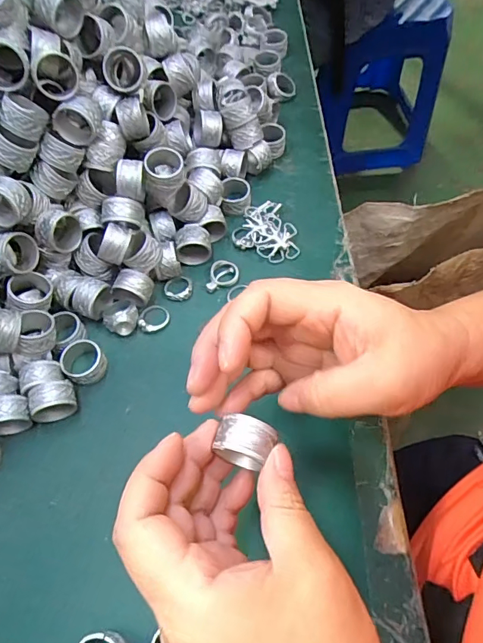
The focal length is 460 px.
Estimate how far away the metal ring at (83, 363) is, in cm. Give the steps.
Edges: (58, 362), (107, 362)
Actual size: about 3.3 cm
Apparent size = 107 - 58 = 49 px
Distance from the camera = focal length * actual size / apparent size = 460 * 3.3 / 49 = 31.0 cm
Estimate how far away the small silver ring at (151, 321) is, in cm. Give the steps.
Edges: (138, 319), (170, 319)
Actual size: about 2.4 cm
Apparent size = 170 - 138 = 32 px
Distance from the camera = focal length * actual size / apparent size = 460 * 2.4 / 32 = 34.5 cm
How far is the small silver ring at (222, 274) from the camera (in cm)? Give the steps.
Edges: (209, 276), (239, 276)
Actual size: about 2.3 cm
Apparent size = 239 - 209 = 30 px
Distance from the camera = focal length * actual size / apparent size = 460 * 2.3 / 30 = 35.3 cm
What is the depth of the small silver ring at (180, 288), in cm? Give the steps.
Edges: (163, 288), (192, 288)
Actual size: about 2.2 cm
Apparent size = 192 - 163 = 29 px
Distance from the camera = focal length * actual size / apparent size = 460 * 2.2 / 29 = 34.9 cm
